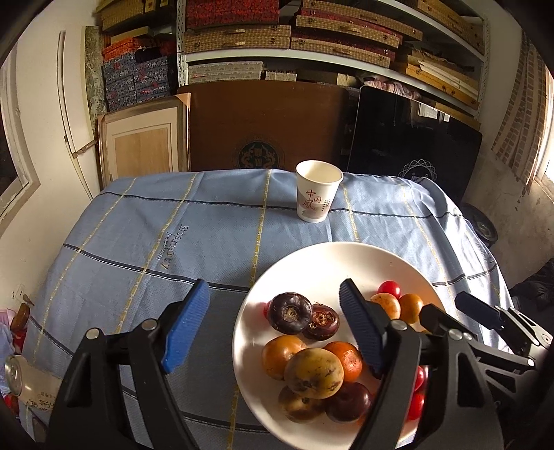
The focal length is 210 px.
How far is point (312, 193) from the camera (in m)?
0.308
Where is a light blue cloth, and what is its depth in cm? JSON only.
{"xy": [135, 252], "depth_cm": 28.0}
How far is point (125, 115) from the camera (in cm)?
88.0
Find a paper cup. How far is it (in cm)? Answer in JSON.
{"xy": [314, 196], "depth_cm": 31.0}
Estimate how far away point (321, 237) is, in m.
0.328
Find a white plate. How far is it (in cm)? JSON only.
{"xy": [314, 272], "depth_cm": 25.5}
